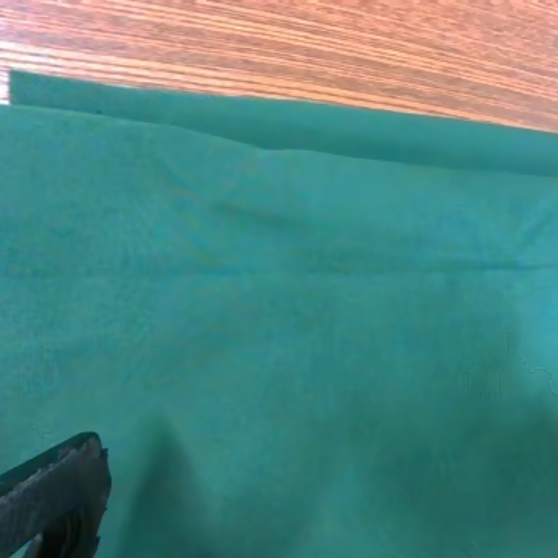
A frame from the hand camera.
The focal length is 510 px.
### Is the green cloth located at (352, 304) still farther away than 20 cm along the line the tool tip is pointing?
No.

